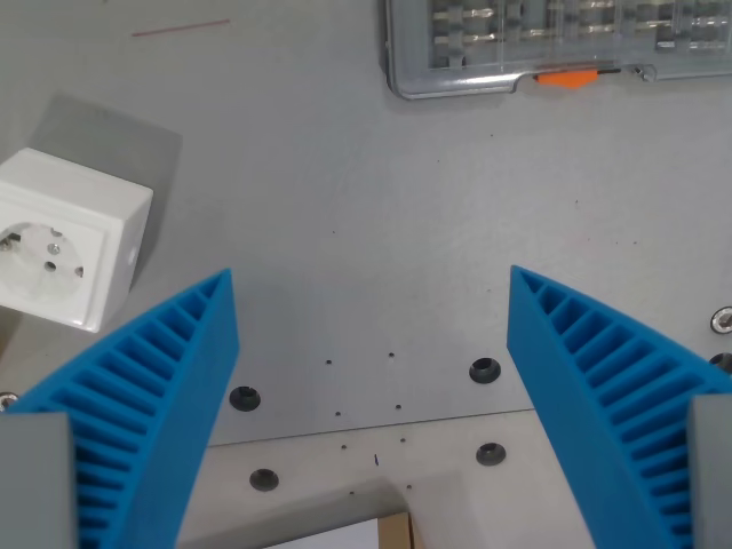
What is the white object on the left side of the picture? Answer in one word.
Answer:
Socket
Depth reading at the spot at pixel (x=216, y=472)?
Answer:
around 42.3 cm
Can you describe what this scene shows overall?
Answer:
A grey work surface with small holes is seen from above, between two blue ribbed gripper fingers. A white power socket sits on the left, and a clear plastic case with an orange latch is at the top right. Part of a white and brown object shows at the bottom edge.
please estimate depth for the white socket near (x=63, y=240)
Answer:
around 32.1 cm
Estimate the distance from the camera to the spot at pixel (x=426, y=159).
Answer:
around 34.2 cm
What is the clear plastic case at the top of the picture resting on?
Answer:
The grey work surface
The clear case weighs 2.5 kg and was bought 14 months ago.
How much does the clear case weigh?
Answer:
The clear case weighs 2.5 kg.
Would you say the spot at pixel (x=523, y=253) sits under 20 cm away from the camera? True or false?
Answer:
false
